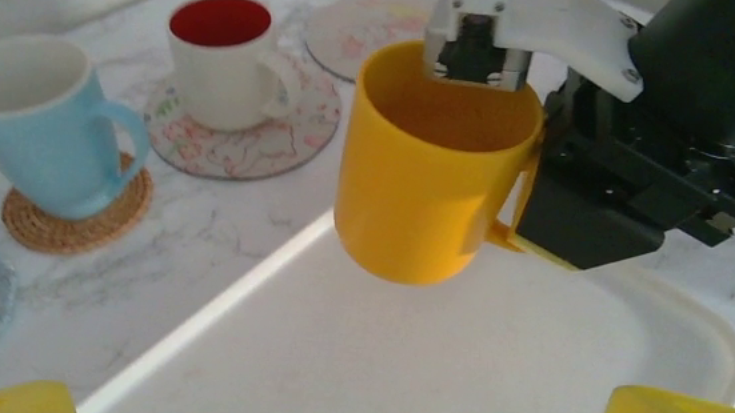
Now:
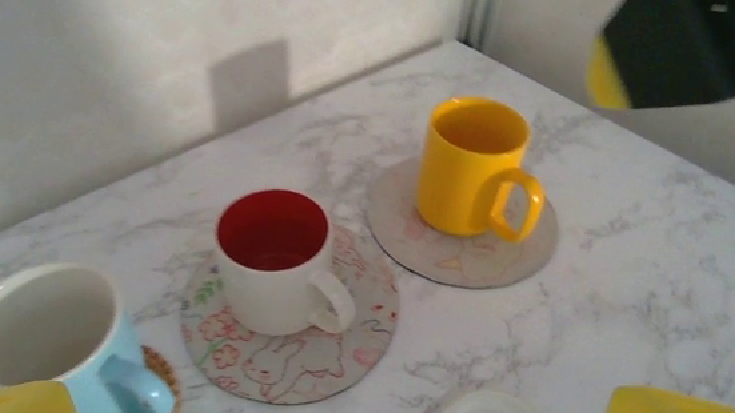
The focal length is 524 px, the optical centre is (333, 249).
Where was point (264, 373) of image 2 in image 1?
[226, 159]
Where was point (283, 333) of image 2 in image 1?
[240, 127]
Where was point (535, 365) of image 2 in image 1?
hidden
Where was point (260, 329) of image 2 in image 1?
[219, 126]
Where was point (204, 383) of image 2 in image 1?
[173, 171]
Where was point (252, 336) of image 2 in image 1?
[212, 134]
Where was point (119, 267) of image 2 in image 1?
hidden
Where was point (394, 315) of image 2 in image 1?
[337, 111]
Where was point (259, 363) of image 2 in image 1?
[221, 152]
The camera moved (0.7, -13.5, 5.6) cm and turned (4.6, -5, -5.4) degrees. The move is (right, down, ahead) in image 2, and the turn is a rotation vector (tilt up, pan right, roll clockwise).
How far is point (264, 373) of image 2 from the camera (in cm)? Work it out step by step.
In image 1: (226, 159)
Lens distortion: small
Corrected for the turn = (226, 159) rotated by (-4.6, 5, 5.4) degrees = (281, 195)
Parallax in y = 195 - 373 = -178 px
Pixels from centre = 195 - 249 = -54 px
Depth = (focal length * move down - pixels from centre * move ahead) / parallax = (524 * (-13.5) - (-54) * 5.6) / (-178) = (-7074 - (-302.4)) / (-178) = -6771.6 / (-178) = 38.0 cm
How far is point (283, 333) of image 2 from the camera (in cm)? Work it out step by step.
In image 1: (240, 127)
Lens distortion: small
Corrected for the turn = (240, 127) rotated by (-4.6, 5, 5.4) degrees = (297, 166)
Parallax in y = 166 - 333 = -167 px
Pixels from centre = 166 - 249 = -83 px
Depth = (focal length * move down - pixels from centre * move ahead) / parallax = (524 * (-13.5) - (-83) * 5.6) / (-167) = (-7074 - (-464.8)) / (-167) = -6609.2 / (-167) = 39.6 cm
